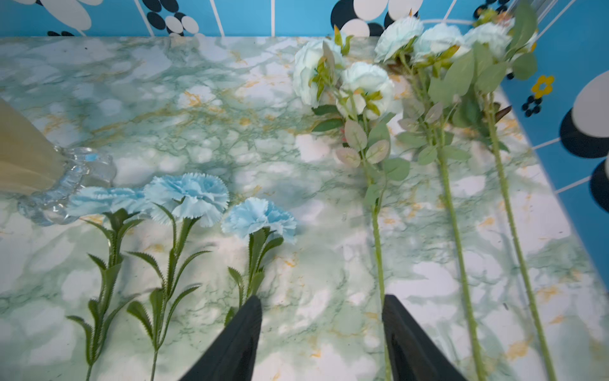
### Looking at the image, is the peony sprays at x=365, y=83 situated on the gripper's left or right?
right

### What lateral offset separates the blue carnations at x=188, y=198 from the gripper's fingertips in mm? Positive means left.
124

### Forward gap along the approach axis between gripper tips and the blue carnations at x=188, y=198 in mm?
114

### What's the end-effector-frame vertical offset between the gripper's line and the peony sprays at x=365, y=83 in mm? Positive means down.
-76

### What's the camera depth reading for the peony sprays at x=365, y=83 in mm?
269

